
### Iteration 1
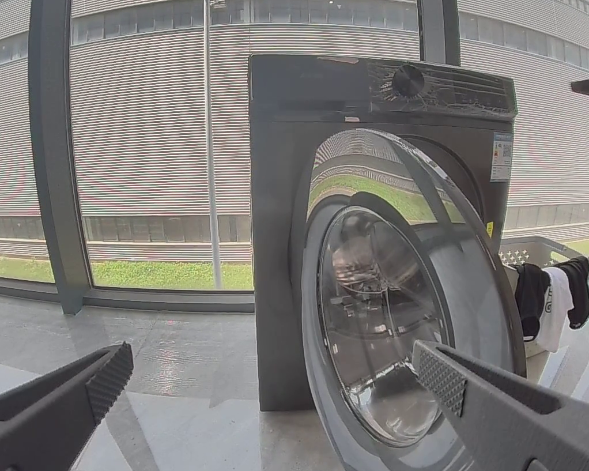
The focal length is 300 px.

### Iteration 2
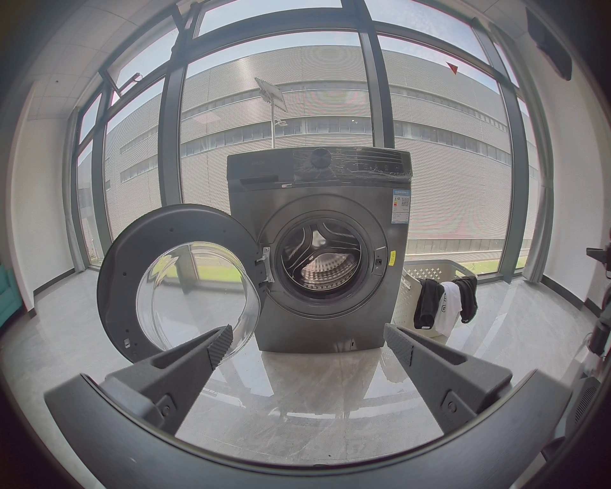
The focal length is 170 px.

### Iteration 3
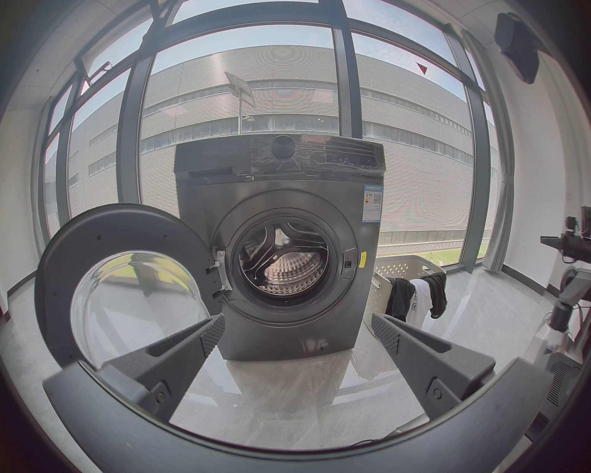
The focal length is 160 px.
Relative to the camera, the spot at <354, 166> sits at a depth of 39.5 cm.
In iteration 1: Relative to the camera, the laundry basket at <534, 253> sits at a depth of 100.0 cm.
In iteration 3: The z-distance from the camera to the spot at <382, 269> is 81.8 cm.
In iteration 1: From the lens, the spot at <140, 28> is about 87.9 cm away.
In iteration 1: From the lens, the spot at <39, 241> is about 108.2 cm away.
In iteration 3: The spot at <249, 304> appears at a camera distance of 49.2 cm.
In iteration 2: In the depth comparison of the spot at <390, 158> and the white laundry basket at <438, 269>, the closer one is the spot at <390, 158>.
